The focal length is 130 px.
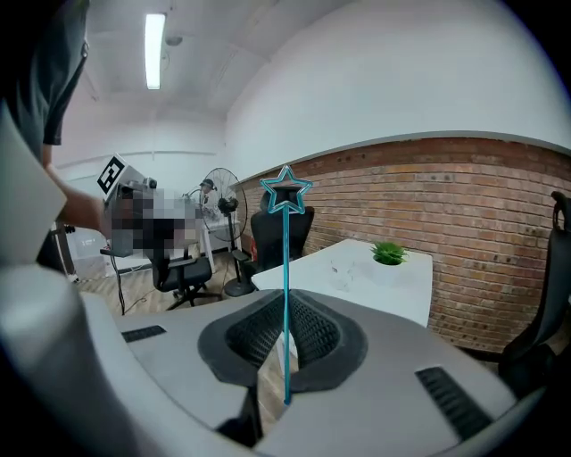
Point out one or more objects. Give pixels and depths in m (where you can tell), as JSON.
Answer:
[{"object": "cup", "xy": [343, 268], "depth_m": 0.430}, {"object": "star stick", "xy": [285, 259]}, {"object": "fan", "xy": [217, 210]}]

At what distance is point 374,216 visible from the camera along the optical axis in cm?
84.4

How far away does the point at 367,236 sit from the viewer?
0.900 metres

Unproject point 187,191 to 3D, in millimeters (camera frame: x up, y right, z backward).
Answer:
(684, -1942, -2288)

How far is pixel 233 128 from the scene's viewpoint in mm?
2170

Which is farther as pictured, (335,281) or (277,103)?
(277,103)

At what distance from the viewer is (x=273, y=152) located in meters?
1.372

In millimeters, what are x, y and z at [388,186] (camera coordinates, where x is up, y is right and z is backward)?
(260, 665, -737)

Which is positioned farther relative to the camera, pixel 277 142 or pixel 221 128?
pixel 221 128

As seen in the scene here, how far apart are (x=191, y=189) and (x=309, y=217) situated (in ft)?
8.294

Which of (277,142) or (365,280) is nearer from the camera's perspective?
(365,280)

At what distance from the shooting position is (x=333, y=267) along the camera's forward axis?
440 mm

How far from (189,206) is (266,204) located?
0.693m

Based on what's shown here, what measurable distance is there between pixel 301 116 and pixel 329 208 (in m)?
0.864

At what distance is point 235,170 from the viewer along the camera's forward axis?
225.2 centimetres

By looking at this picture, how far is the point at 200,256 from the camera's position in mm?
2152

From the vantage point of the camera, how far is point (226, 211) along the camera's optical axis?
1.387 m

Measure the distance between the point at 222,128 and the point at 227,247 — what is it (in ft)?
8.817
